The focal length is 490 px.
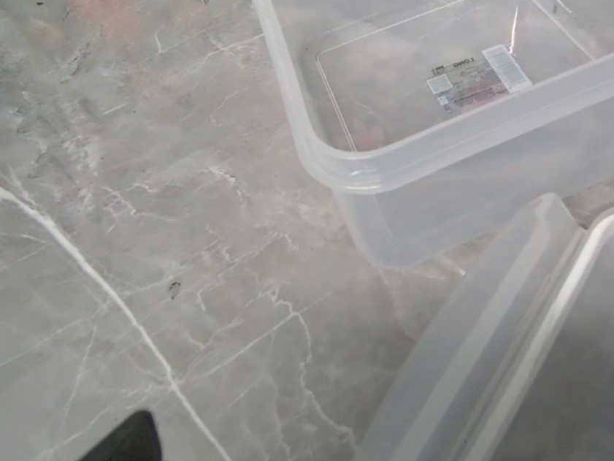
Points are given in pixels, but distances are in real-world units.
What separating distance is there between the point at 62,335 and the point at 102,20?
9.21 inches

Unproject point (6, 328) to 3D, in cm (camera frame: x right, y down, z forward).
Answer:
(-12.4, 3.6, 24.0)

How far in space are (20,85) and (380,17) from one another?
23.7 cm

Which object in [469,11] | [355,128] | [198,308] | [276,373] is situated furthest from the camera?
[469,11]

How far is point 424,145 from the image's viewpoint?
0.143 metres

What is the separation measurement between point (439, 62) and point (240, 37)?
13.3 centimetres

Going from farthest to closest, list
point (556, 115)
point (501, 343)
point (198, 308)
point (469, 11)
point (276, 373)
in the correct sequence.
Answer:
point (469, 11)
point (198, 308)
point (276, 373)
point (501, 343)
point (556, 115)

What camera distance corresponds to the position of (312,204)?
0.229 m

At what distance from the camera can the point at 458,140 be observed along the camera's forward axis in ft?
0.472

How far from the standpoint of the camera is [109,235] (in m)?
0.252

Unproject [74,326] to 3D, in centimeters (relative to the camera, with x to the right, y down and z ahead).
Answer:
(-9.4, 3.5, 23.1)

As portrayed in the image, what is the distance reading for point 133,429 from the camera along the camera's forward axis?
10.6 cm

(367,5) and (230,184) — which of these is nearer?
(230,184)

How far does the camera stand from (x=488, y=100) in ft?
0.765

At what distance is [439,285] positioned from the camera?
0.625 feet

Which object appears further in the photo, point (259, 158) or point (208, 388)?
point (259, 158)

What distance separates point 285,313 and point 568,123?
0.414 ft

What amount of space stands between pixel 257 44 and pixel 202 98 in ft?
0.165

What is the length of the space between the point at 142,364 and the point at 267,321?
5.0 centimetres

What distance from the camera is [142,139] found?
0.935 ft

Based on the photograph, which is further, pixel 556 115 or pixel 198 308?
pixel 198 308

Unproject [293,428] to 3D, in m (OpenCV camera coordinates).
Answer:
(-0.002, 0.062, 0.182)

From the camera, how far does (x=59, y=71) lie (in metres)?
0.343
